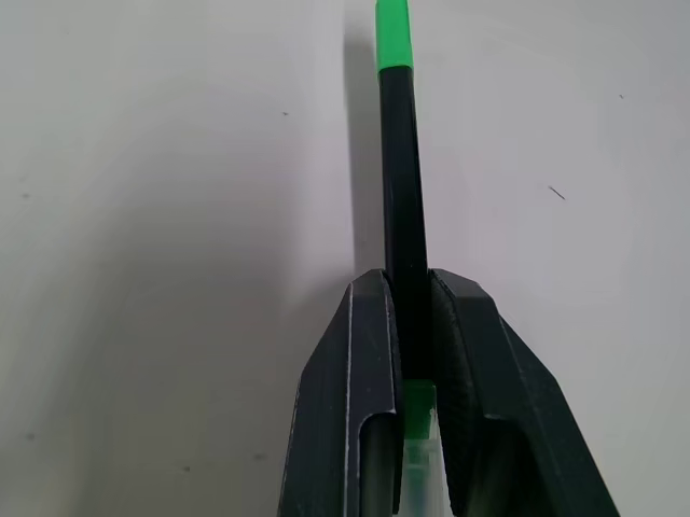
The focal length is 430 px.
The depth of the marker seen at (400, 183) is 10 centimeters.
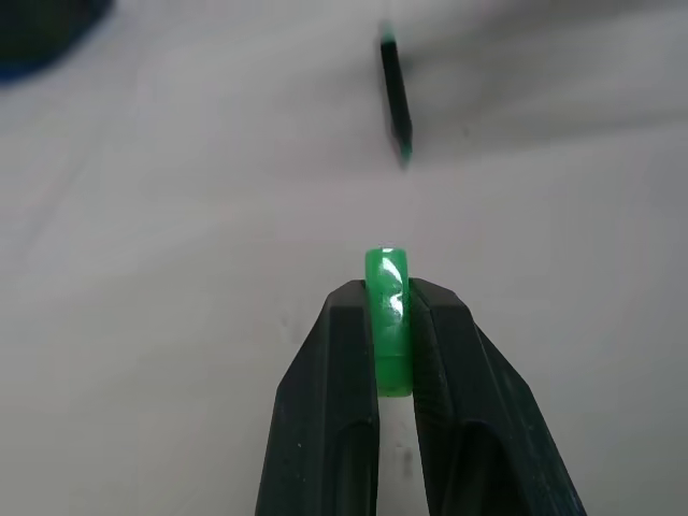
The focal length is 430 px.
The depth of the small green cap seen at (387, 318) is 9 centimeters.
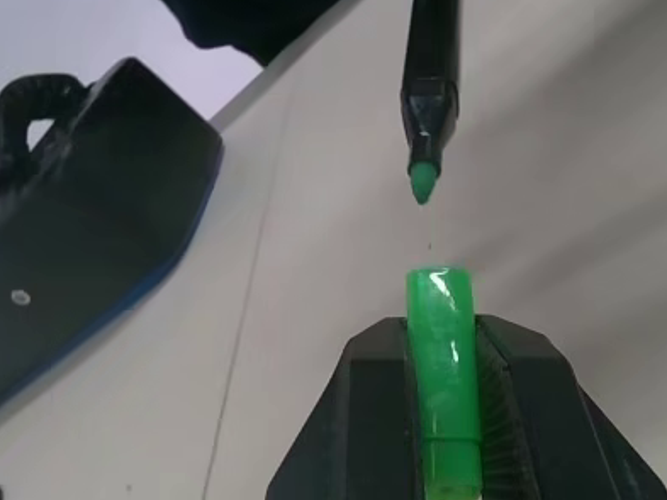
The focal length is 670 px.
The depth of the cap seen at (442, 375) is 9 centimeters.
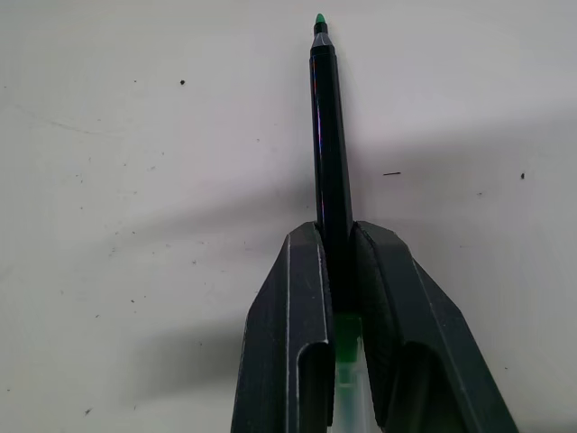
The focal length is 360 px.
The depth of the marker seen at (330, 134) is 10 centimeters.
